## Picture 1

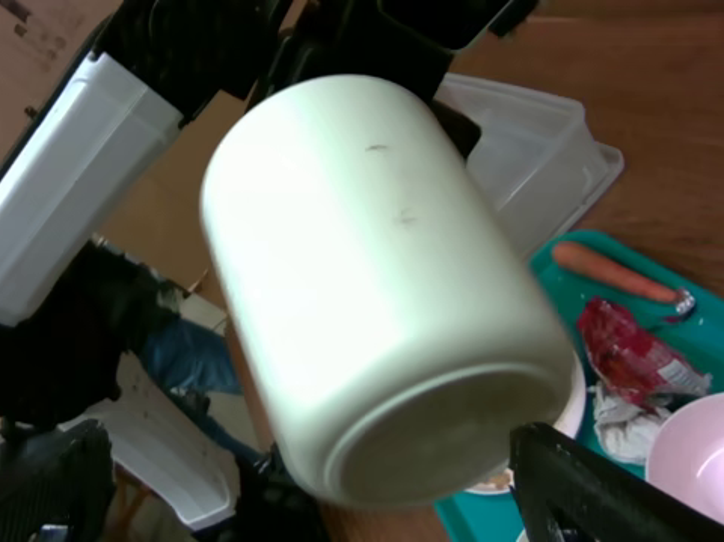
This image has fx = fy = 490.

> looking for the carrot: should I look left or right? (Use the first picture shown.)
Right
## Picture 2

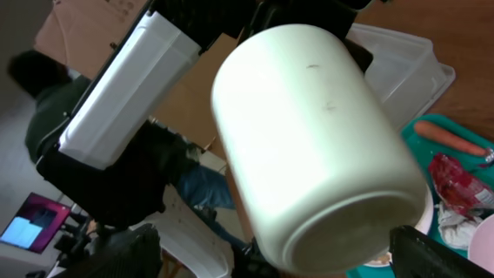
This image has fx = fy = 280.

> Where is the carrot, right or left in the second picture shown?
Right
